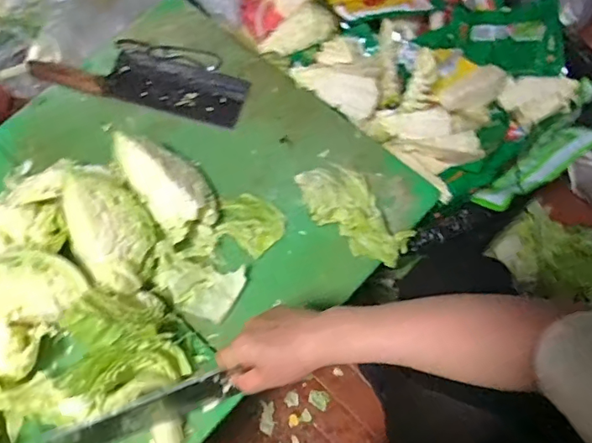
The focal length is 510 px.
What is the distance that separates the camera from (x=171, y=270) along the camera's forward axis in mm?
656

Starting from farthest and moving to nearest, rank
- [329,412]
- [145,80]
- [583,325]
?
[329,412] > [145,80] > [583,325]

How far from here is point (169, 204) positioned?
2.158 feet

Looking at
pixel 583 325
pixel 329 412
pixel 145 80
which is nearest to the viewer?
pixel 583 325

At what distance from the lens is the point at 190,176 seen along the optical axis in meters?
0.68

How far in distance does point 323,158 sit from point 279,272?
0.17m

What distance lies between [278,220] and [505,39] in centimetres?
46.4

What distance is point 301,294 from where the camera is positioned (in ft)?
2.23

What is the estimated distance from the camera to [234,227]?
685 millimetres

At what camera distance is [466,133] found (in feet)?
2.52

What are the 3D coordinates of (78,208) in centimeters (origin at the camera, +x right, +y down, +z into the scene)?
(-26.1, -1.4, 62.5)

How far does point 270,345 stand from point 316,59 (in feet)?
1.68

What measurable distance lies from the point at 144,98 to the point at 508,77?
56.1cm

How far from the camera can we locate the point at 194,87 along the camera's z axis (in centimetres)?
78.4

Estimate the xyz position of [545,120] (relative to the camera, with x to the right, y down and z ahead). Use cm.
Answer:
(38.7, -15.6, 78.8)

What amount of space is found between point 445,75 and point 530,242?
12.26 inches

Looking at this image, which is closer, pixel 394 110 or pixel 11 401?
pixel 11 401

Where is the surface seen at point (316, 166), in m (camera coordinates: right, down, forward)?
(0.029, -0.076, 0.722)

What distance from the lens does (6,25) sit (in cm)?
110.8

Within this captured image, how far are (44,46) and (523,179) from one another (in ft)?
3.22

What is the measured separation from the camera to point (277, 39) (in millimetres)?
831

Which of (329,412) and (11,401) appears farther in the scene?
(329,412)
